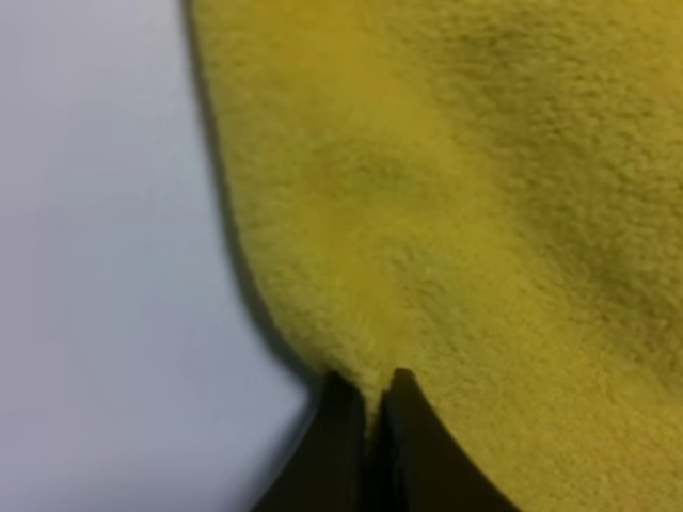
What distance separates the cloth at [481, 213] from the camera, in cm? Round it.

11 cm

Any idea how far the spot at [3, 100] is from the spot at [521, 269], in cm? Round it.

9 cm

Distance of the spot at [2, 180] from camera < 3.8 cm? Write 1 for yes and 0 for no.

0

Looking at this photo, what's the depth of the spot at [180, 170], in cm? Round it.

10 cm

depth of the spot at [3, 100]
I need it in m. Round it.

0.09 m

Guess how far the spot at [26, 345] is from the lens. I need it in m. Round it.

0.10 m

